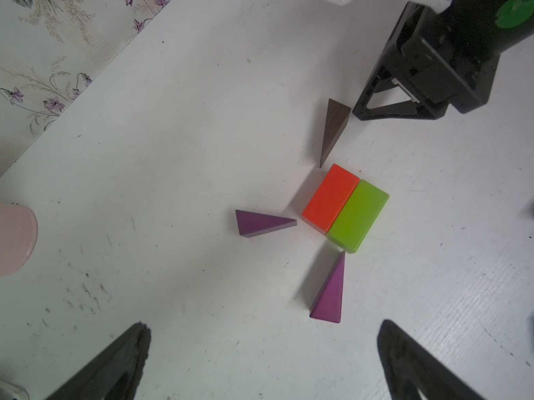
Question: What lateral offset separates the green brick from the gripper's fingertips?
Answer: 9.7 centimetres to the right

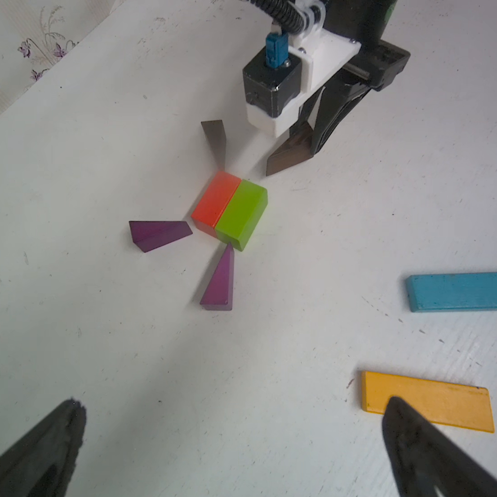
Question: What lateral offset separates the green brick from the gripper's fingertips?
Answer: 0.4 centimetres to the right

